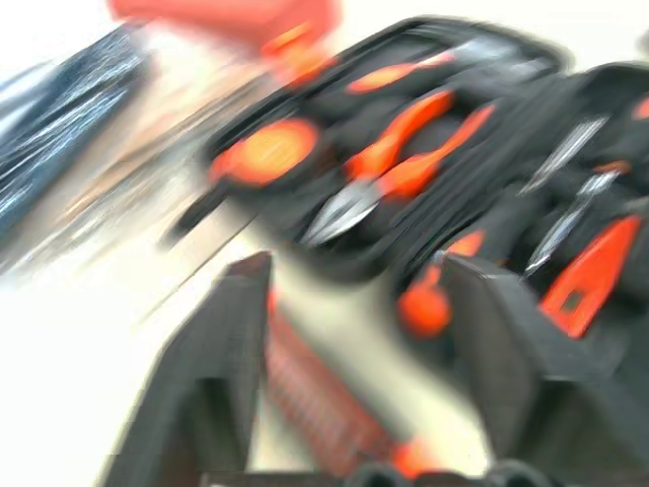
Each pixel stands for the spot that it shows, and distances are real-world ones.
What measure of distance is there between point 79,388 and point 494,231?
8.12 inches

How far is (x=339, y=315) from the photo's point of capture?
0.630ft

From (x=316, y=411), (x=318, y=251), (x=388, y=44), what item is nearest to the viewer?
(x=316, y=411)

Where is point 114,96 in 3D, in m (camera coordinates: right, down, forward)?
(-0.151, -0.107, 0.283)

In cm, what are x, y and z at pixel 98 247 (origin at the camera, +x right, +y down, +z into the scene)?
(-12.9, 0.1, 22.7)

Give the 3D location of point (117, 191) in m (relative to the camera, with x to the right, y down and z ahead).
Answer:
(-0.129, -0.034, 0.247)

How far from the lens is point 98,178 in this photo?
0.832 feet

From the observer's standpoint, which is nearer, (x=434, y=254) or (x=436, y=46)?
(x=434, y=254)

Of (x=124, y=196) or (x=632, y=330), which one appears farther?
(x=124, y=196)

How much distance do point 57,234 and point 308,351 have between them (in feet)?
0.558

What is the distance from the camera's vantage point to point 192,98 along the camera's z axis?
29.6 cm

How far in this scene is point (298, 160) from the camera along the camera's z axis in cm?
22.3

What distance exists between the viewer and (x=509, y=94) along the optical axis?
9.88 inches

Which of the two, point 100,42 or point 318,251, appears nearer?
point 318,251

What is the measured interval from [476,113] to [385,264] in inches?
5.21

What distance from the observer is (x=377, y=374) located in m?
0.173

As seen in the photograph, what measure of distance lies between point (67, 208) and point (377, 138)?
0.635 ft

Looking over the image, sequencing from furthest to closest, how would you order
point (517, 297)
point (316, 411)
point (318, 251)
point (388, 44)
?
1. point (388, 44)
2. point (318, 251)
3. point (316, 411)
4. point (517, 297)

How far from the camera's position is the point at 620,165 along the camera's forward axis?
21.1 cm

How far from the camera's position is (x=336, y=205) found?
0.209 meters

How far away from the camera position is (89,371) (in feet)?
0.624

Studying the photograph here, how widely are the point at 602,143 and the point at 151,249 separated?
0.863 feet

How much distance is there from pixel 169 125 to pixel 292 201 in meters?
0.128
